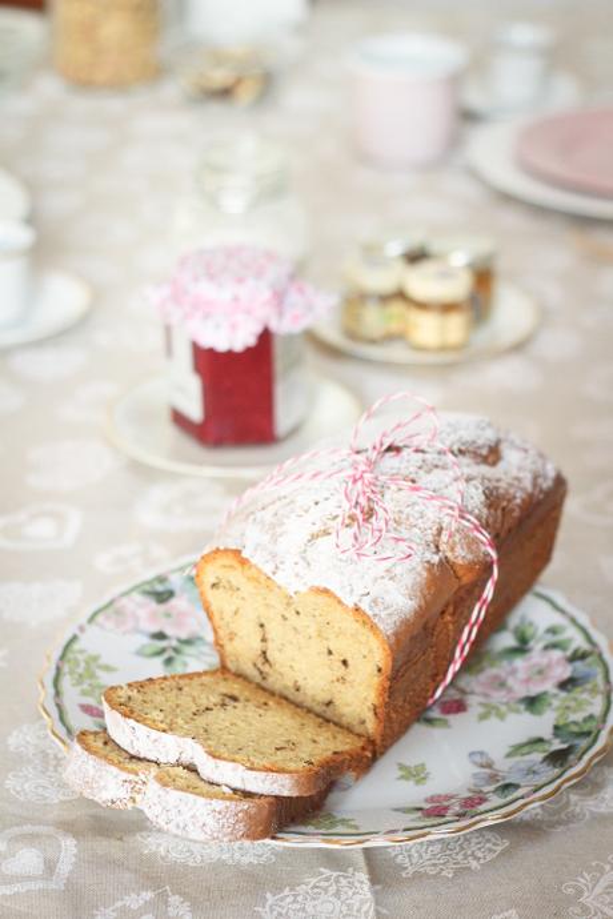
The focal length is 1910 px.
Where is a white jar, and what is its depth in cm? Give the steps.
Position in the image: (244, 201)
Endpoints: (196, 185), (305, 221)
Apparent span = sqrt((305 - 196)^2 + (221 - 185)^2) = 115 px
True span ≈ 7.2 cm
Distance = focal length * true span / apparent span = 1910 * 7.2 / 115 = 119.6 cm
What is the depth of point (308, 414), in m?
1.090
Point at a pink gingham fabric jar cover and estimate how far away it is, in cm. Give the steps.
Position in the image: (237, 297)
Endpoints: (152, 295), (335, 300)
Apparent span = sqrt((335 - 152)^2 + (300 - 295)^2) = 183 px
True span ≈ 9.8 cm
Distance = focal length * true span / apparent span = 1910 * 9.8 / 183 = 102.3 cm
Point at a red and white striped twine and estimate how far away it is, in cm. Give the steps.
Position in the image: (373, 506)
Endpoints: (344, 448), (483, 618)
Apparent span = sqrt((483 - 344)^2 + (618 - 448)^2) = 220 px
True span ≈ 9.8 cm
Distance = focal length * true span / apparent span = 1910 * 9.8 / 220 = 85.1 cm
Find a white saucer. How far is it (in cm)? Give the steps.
Position in the image: (195, 458)
Endpoints: (109, 437), (360, 413)
Apparent span = sqrt((360 - 109)^2 + (437 - 413)^2) = 252 px
True span ≈ 14.1 cm
Distance = focal length * true span / apparent span = 1910 * 14.1 / 252 = 106.9 cm
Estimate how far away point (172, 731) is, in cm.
80.2
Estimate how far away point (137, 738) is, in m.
0.800
